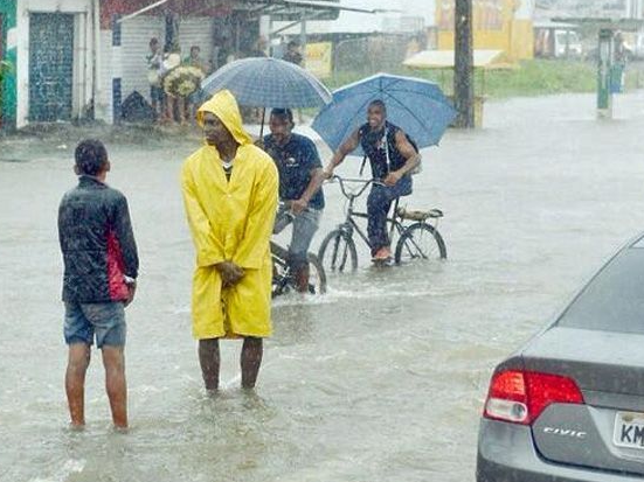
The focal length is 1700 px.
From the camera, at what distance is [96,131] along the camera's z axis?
32.7m

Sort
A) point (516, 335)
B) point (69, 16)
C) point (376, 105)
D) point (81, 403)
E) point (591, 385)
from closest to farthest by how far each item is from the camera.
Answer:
1. point (591, 385)
2. point (81, 403)
3. point (516, 335)
4. point (376, 105)
5. point (69, 16)

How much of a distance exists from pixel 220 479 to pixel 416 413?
1.79 meters

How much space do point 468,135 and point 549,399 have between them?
2874cm

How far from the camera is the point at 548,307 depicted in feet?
43.9

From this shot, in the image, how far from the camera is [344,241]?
15.0m

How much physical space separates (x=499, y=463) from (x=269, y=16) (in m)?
33.2

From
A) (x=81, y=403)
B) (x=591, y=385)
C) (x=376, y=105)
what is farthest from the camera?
(x=376, y=105)

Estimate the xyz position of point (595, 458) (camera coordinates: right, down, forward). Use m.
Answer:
(0.95, 0.75, 5.91)

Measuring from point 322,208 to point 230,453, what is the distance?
14.9 feet

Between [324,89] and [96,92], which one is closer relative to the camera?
[324,89]

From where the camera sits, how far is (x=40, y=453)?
28.0 feet

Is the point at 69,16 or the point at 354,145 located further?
the point at 69,16

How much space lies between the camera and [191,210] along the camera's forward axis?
31.1ft

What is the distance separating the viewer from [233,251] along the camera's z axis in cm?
946

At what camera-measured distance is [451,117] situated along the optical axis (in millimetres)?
15861

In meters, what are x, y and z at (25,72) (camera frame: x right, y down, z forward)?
(-5.66, -3.21, 32.39)

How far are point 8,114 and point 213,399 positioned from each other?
23.2 metres

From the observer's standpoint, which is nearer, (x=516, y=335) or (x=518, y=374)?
(x=518, y=374)

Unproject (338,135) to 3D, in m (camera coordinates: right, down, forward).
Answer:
(0.15, -0.96, 15.56)

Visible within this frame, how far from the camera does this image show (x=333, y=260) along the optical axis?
589 inches

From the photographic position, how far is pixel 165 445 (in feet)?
28.7

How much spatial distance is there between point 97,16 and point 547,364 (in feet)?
93.7
